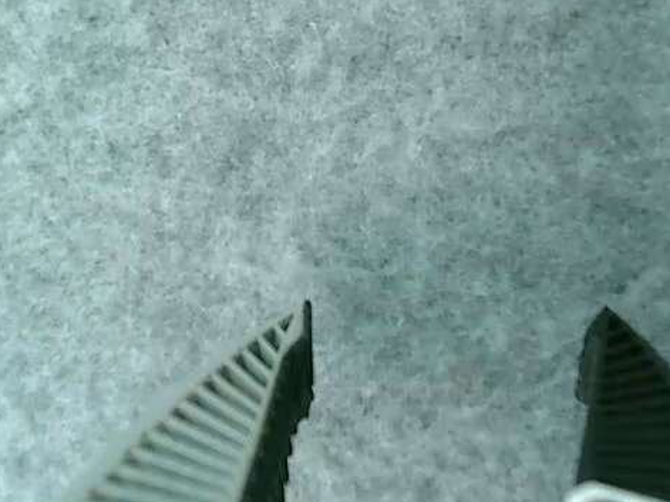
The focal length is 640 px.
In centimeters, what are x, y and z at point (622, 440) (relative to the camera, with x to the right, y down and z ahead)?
(3.9, 2.6, 8.8)

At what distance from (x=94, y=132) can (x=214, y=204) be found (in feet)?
0.11

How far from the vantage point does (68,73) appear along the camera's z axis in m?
0.15

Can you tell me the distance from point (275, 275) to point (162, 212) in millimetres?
30

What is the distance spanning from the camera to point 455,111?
0.14 m

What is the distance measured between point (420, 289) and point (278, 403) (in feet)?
0.17

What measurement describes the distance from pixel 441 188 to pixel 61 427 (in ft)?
0.34

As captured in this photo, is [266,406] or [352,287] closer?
[266,406]

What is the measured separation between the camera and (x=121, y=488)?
0.08 meters

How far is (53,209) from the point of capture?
155 millimetres

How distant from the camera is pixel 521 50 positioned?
14.0cm

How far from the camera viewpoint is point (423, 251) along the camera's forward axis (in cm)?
14.3

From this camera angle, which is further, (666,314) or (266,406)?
(666,314)

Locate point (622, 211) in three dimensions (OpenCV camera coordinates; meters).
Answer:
(0.063, -0.009, 0.137)

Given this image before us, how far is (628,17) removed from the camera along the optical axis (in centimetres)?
13.7

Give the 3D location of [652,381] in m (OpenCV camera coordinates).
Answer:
(0.050, 0.021, 0.099)

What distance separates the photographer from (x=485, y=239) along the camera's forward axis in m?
0.14

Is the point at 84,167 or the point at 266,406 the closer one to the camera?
the point at 266,406

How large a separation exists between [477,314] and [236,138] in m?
0.07

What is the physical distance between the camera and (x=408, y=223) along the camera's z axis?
0.14 m

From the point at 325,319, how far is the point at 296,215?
0.080 feet
